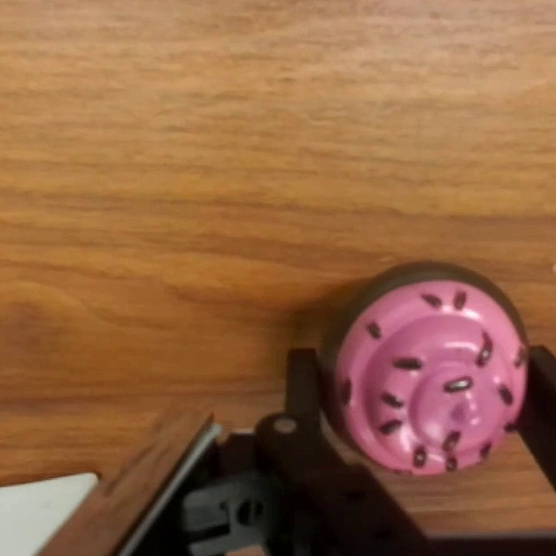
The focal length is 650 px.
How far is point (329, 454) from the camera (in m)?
0.114
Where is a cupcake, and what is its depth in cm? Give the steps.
Position in the image: (440, 372)
Opposite edges: (360, 451), (495, 286)
Apparent span = √((495 - 360)² + (451 - 286)²) = 213 px
Real span ≈ 5.0 cm
Depth = focal length · real span / apparent span = 650 · 5.0 / 213 = 15.3 cm
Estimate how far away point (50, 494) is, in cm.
17.5
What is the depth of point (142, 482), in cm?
10.5
